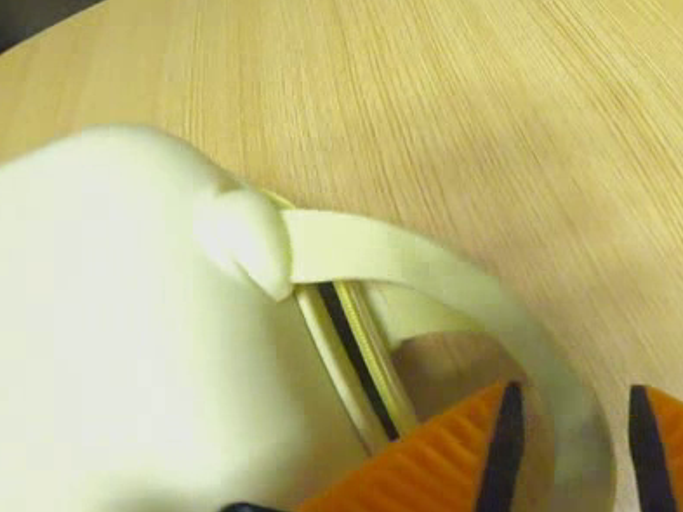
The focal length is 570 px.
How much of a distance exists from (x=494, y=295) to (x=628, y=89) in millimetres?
222

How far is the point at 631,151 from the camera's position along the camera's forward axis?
0.885 feet

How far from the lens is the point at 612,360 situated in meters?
0.232

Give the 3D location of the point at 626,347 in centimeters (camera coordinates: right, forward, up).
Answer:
(12.7, 23.1, -5.3)

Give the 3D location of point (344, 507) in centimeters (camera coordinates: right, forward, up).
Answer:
(-0.4, 8.9, -4.9)

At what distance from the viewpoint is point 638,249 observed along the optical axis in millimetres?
247

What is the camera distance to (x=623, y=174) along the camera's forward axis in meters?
0.266

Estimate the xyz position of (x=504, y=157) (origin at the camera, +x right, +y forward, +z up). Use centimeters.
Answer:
(9.0, 29.3, 6.2)

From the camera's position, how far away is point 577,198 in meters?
0.270

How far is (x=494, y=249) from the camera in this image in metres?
0.274

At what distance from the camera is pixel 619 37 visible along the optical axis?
30.4cm

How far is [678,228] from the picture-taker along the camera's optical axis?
0.244m

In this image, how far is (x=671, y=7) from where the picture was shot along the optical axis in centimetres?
30.1
